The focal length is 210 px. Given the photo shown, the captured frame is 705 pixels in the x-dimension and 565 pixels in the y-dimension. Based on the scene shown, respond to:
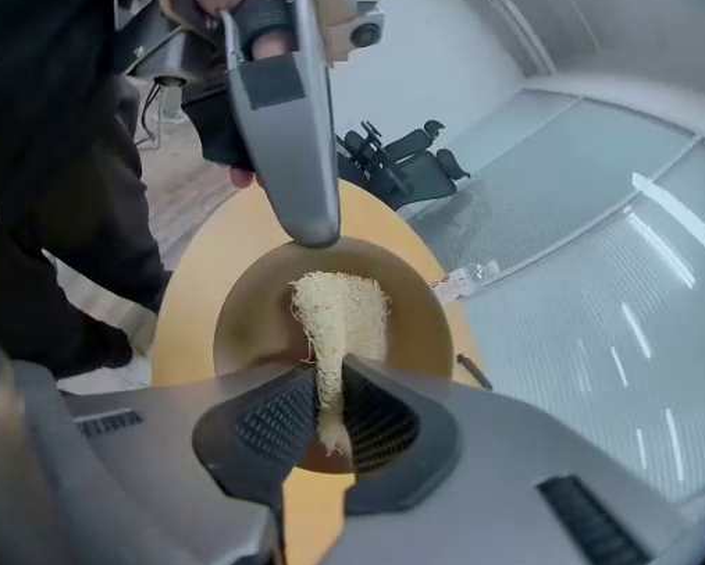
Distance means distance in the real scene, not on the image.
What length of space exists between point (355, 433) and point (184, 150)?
187.3cm

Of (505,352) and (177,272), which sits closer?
(177,272)

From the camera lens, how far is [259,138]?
58 mm

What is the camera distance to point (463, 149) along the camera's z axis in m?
1.92

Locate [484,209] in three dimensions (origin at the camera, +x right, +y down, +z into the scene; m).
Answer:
(0.945, -0.491, 1.304)

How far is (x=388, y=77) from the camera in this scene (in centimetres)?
183.0

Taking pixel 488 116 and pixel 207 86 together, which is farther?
pixel 488 116

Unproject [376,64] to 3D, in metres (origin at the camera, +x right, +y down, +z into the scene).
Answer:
(0.344, -2.591, 1.740)

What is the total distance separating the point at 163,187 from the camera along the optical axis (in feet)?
2.98

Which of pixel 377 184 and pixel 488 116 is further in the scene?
pixel 488 116

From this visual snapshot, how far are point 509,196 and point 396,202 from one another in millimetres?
785

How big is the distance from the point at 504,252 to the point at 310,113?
1293mm

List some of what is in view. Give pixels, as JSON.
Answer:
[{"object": "bowl", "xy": [255, 320]}]

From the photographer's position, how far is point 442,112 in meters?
2.00

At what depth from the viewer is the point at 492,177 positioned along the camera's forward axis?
138.5 cm

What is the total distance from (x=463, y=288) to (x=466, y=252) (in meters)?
0.97

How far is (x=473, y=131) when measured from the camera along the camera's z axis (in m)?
1.95

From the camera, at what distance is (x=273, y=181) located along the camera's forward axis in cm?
6.9
